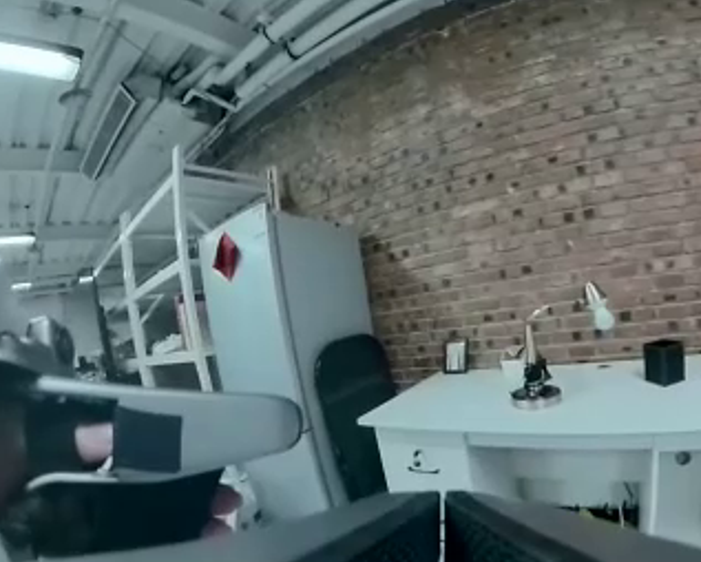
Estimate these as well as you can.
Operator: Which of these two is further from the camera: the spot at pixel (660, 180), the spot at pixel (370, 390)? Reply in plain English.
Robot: I'd go with the spot at pixel (370, 390).
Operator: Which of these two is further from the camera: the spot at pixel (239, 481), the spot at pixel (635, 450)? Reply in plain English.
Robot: I'd go with the spot at pixel (239, 481).
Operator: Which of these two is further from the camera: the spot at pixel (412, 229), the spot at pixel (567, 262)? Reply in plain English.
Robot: I'd go with the spot at pixel (412, 229).
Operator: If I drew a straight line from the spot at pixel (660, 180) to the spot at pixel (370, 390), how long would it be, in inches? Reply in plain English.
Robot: I'd say 57.0 inches.
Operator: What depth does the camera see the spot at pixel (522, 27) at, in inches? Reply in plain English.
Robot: Somewhere near 46.2 inches.
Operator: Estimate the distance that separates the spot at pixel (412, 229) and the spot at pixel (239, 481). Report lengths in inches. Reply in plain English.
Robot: About 57.4 inches, straight-line.
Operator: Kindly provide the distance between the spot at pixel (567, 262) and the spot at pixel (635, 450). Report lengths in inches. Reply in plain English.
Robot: roughly 30.5 inches
